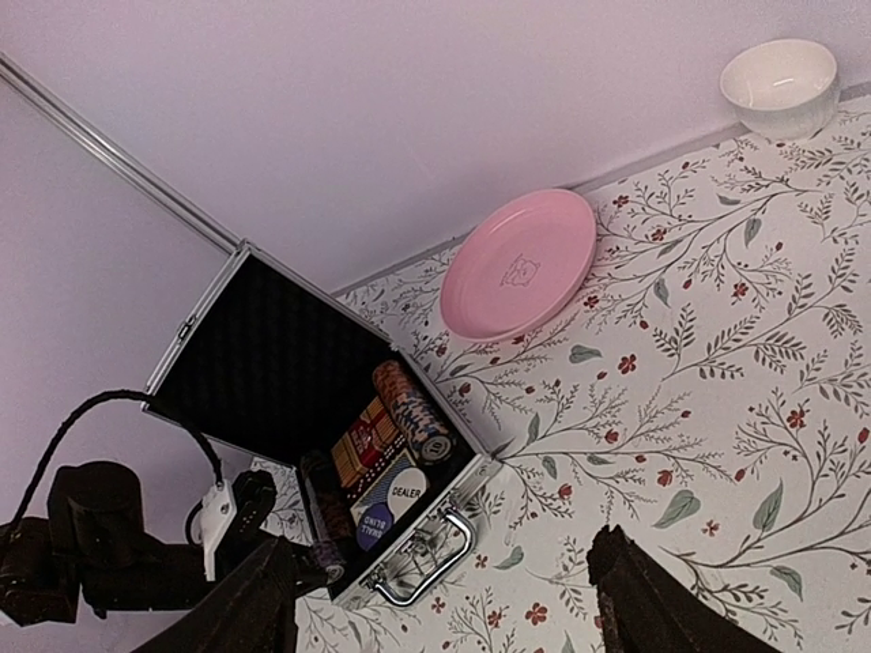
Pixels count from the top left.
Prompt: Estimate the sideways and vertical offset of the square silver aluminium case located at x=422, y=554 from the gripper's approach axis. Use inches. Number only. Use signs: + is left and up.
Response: +0.5, -9.9

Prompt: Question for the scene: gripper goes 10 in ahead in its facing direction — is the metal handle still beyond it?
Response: nope

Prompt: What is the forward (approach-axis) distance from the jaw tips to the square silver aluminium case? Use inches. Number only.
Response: 7.4

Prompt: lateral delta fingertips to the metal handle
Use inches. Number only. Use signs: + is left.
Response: -0.4

